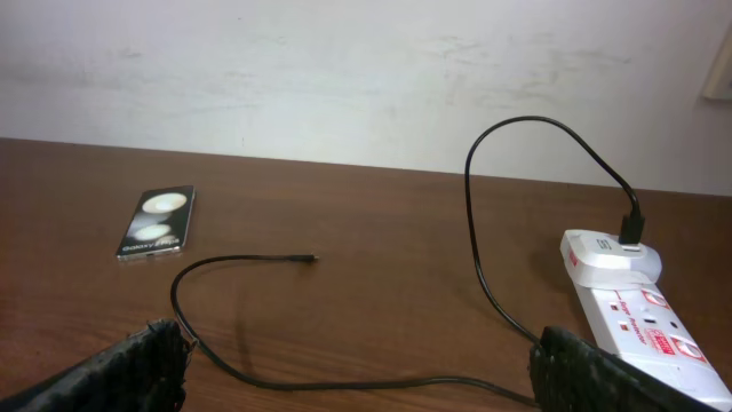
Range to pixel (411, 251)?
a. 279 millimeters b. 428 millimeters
b
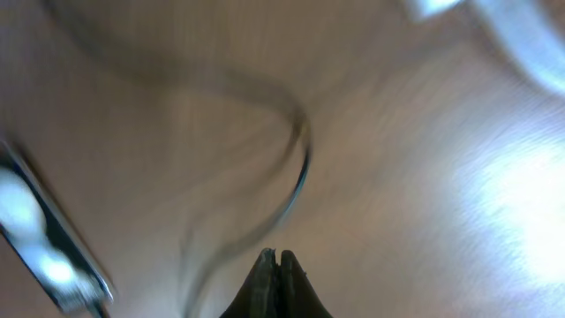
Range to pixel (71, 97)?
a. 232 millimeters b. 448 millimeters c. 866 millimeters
a
